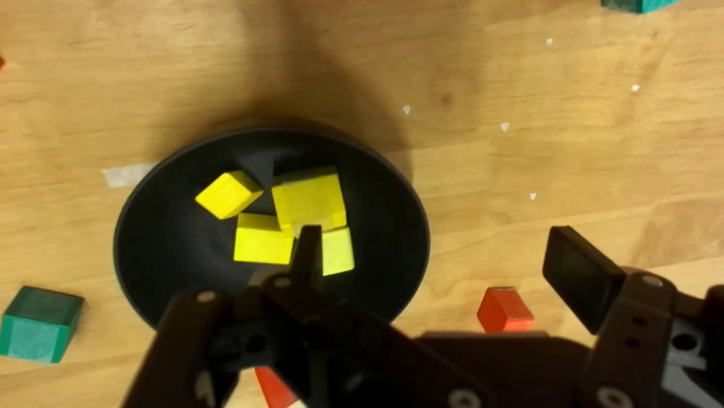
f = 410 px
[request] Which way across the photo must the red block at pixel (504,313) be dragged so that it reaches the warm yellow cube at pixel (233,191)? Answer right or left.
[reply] left
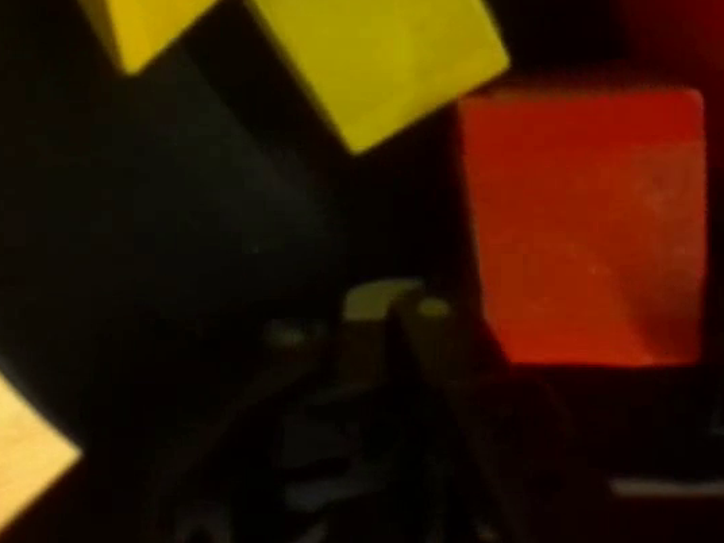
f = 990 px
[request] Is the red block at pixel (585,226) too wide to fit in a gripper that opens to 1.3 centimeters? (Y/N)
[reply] Y.
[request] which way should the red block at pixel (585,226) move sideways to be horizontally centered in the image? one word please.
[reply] left
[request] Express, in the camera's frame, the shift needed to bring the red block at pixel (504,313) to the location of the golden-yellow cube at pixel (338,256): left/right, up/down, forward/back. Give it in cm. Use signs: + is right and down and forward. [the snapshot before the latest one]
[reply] (-13.4, -5.7, -7.6)
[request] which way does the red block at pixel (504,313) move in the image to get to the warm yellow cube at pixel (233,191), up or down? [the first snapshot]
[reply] up
